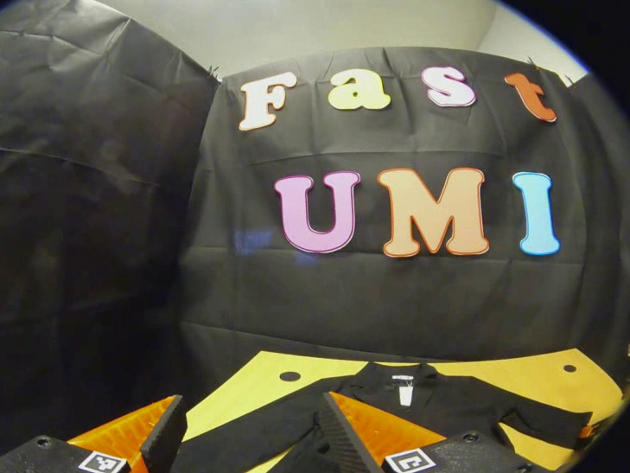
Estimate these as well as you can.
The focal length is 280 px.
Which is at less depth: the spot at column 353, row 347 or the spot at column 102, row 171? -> It's the spot at column 102, row 171.
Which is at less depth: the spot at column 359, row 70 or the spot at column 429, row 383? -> The spot at column 429, row 383, it seems.
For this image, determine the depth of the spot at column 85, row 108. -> About 42 cm.
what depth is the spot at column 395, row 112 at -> Around 83 cm.
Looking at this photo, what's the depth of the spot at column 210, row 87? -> 107 cm or so.
